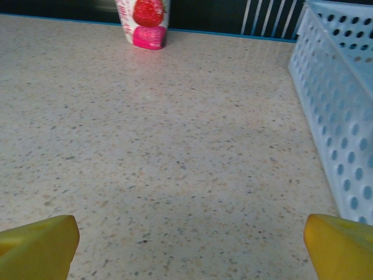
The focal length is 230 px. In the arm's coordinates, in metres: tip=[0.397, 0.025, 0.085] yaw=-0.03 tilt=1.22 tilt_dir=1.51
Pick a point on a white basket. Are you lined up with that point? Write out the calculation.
White basket: at (338, 116)
Going straight down, the gripper lands at: (182, 274)
Gap right in the picture ≈ 0.127 m
Gap up in the picture ≈ 0.106 m
Picture right, in the arm's axes = (cos(yaw), sin(yaw)) = (cos(-0.03), sin(-0.03)) = (1.000, -0.030)
Picture up, in the arm's axes = (-sin(yaw), cos(yaw)) = (0.030, 1.000)
Move = gap right × picture right + gap up × picture up = 0.127 × (1.000, -0.030) + 0.106 × (0.030, 1.000) = (0.130, 0.102) m
Goal = tip + move = (0.397, 0.025) + (0.130, 0.102) = (0.527, 0.127) m
Distance to move = √(0.130² + 0.102²) = 0.165 m
Lined up (within 0.02 m)? 0.165 ≥ 0.02, so no
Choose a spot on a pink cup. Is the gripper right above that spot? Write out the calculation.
Pink cup: at (146, 20)
Going straight down, the gripper lands at: (182, 274)
Gap right in the picture ≈ -0.054 m
Gap up in the picture ≈ 0.288 m
Picture right, in the arm's axes = (cos(yaw), sin(yaw)) = (cos(-0.03), sin(-0.03)) = (1.000, -0.030)
Picture up, in the arm's axes = (-sin(yaw), cos(yaw)) = (0.030, 1.000)
Move = gap right × picture right + gap up × picture up = -0.054 × (1.000, -0.030) + 0.288 × (0.030, 1.000) = (-0.045, 0.290) m
Goal = tip + move = (0.397, 0.025) + (-0.045, 0.290) = (0.352, 0.315) m
Distance to move = √((-0.045)² + 0.290²) = 0.293 m
Lined up (within 0.02 m)? 0.293 ≥ 0.02, so no
